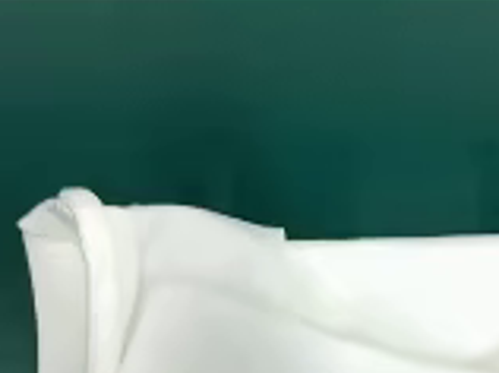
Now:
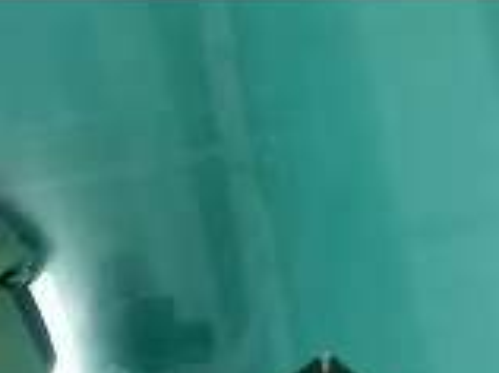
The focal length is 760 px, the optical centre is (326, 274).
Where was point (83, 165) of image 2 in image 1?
out of view
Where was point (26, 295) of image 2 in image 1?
out of view
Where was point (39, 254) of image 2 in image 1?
out of view
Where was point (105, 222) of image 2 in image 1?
out of view
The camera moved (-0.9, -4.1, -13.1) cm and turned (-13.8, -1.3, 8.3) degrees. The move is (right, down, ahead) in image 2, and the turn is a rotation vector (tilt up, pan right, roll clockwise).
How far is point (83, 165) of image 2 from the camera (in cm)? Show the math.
Same point in image 1: out of view, so can't triangulate
Depth by eye ≈ 41.5 cm
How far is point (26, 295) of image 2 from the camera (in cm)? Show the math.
Same point in image 1: out of view, so can't triangulate
Depth by eye ≈ 39.1 cm
